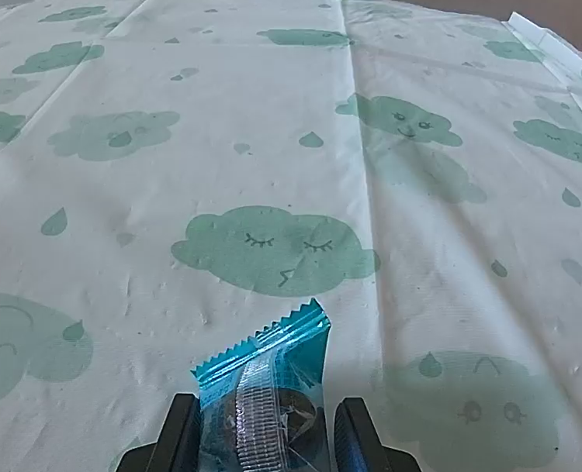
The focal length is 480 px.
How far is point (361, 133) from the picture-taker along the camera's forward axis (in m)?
0.23

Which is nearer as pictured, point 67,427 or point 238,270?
point 67,427

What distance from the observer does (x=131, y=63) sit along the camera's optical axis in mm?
286

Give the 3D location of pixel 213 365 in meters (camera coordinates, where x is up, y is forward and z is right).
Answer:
(-0.032, 0.116, -0.019)

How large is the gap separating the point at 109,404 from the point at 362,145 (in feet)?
0.53

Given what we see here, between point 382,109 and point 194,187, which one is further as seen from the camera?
point 382,109

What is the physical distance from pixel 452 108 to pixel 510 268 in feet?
0.41

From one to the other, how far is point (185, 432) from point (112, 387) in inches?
1.78

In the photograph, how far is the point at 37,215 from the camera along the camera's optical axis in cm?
17.9

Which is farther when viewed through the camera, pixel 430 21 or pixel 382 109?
pixel 430 21

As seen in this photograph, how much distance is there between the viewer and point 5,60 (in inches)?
11.99

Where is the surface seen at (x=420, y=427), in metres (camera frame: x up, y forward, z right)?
(-0.054, 0.125, 0.038)

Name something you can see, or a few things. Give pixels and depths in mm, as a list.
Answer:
- blue snack packet [270,382]: 101 mm

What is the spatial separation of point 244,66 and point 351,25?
0.12 m

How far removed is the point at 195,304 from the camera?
0.497 ft

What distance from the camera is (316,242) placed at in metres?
0.17

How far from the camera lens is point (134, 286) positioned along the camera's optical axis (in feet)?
0.51

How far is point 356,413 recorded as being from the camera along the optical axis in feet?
0.34
